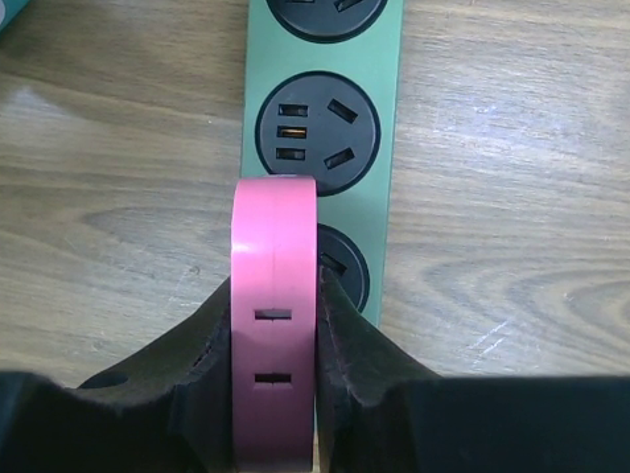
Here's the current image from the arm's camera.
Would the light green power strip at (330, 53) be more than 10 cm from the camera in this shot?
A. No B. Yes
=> B. Yes
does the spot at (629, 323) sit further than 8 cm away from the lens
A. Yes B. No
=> A. Yes
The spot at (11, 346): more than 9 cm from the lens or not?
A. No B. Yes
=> B. Yes
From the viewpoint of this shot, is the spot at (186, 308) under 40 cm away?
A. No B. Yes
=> B. Yes
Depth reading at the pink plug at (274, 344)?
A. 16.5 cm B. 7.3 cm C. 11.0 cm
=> C. 11.0 cm
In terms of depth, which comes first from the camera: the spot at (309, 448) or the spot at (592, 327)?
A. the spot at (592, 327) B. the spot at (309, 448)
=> B. the spot at (309, 448)
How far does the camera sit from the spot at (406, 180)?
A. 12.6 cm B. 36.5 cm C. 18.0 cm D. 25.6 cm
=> C. 18.0 cm
